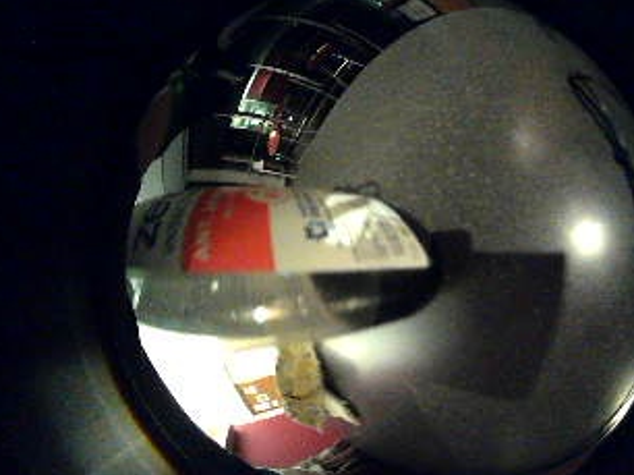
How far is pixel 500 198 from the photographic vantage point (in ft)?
0.19

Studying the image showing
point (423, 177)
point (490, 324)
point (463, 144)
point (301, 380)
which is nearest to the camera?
point (490, 324)

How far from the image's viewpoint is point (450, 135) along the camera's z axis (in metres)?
0.09

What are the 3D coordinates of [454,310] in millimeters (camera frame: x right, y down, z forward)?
(91, 52, 82)

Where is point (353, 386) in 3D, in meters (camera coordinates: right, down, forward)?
(0.032, 0.216, 0.181)

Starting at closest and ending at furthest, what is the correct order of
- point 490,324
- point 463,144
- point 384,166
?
1. point 490,324
2. point 463,144
3. point 384,166

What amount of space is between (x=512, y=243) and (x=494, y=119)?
0.10 meters

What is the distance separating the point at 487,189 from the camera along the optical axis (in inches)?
2.61

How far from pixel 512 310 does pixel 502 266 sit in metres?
0.03

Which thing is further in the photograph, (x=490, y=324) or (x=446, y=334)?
(x=446, y=334)

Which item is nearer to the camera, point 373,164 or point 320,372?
point 373,164

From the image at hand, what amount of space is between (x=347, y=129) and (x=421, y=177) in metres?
0.17

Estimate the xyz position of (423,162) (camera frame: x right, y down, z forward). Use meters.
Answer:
(0.085, -0.066, 0.114)

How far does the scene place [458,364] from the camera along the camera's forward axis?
2.70 inches

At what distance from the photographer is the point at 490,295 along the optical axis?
61 mm

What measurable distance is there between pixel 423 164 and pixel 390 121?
8.0 cm

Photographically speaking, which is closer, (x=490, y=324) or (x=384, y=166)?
(x=490, y=324)

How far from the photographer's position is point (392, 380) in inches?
4.88

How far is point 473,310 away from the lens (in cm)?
7.0

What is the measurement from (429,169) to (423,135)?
1.45 inches

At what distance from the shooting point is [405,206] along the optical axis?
0.427 feet

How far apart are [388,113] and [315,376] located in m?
0.42

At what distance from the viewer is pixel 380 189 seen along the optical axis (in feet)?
0.52
